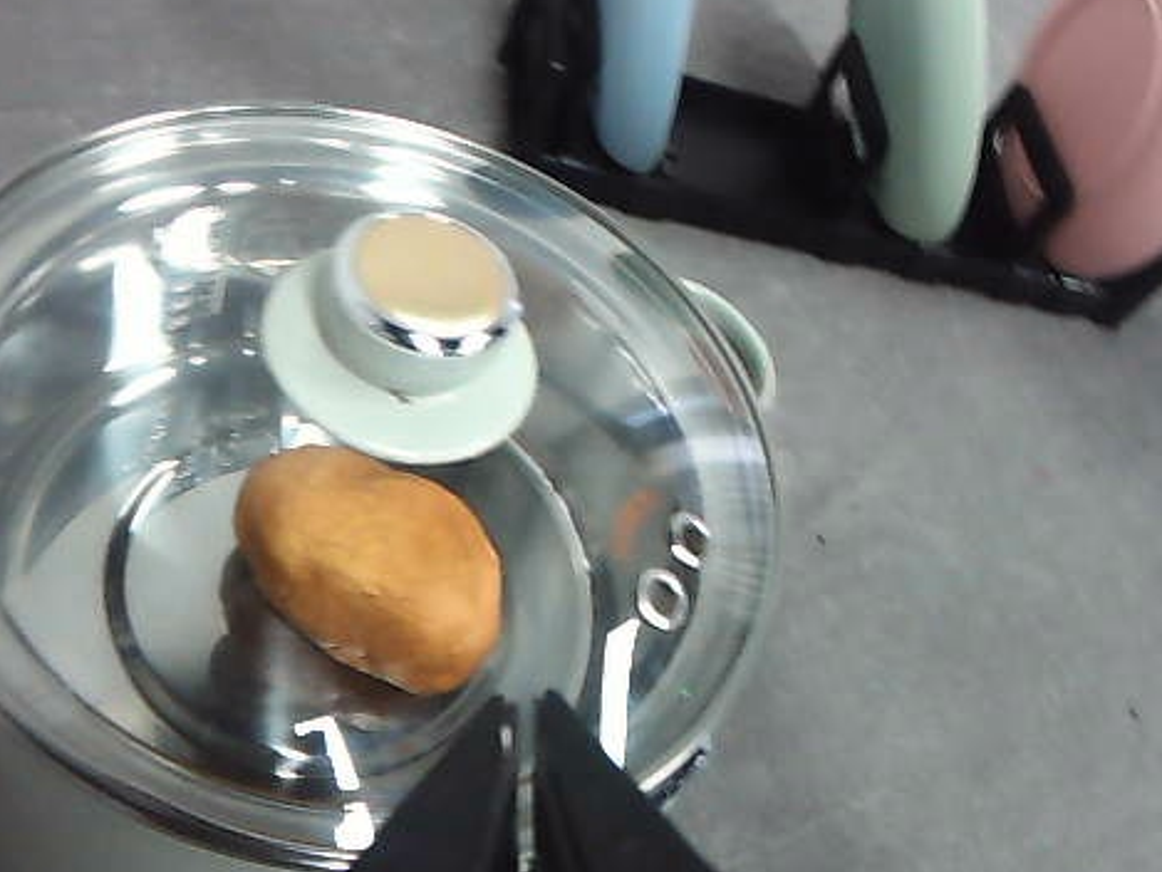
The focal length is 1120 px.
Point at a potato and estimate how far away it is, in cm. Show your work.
Location: (385, 568)
Edge pixels: (236, 507), (498, 620)
Apparent size = sqrt((498 - 236)^2 + (620 - 507)^2) = 285 px
Real size: about 8.7 cm
Depth = focal length * real size / apparent size = 1120 * 8.7 / 285 = 34.2 cm
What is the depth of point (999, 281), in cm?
67.9
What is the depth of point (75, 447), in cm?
35.7
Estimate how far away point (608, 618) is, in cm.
39.3
